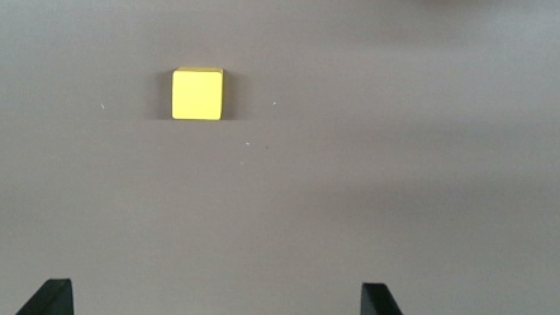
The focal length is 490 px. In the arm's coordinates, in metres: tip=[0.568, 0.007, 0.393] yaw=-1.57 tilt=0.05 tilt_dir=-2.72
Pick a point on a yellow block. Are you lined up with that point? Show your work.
Yellow block: pixel (195, 86)
Spot straight below the gripper: (233, 112)
Gap right in the image ≈ -0.037 m
Gap up in the image ≈ 0.035 m
Image right, in the arm's axes = (cos(yaw), sin(yaw)) = (cos(-1.57), sin(-1.57)) = (0.001, -1.000)
Image up, in the arm's axes = (-sin(yaw), cos(yaw)) = (1.000, 0.001)
Move = gap right × image right + gap up × image up = -0.037 × (0.001, -1.000) + 0.035 × (1.000, 0.001) = (0.035, 0.037) m
Goal = tip + move = (0.568, 0.007) + (0.035, 0.037) = (0.603, 0.044) m
Distance to move = √(0.035² + 0.037²) = 0.051 m
Lined up (within 0.02 m)? 0.051 ≥ 0.02, so no
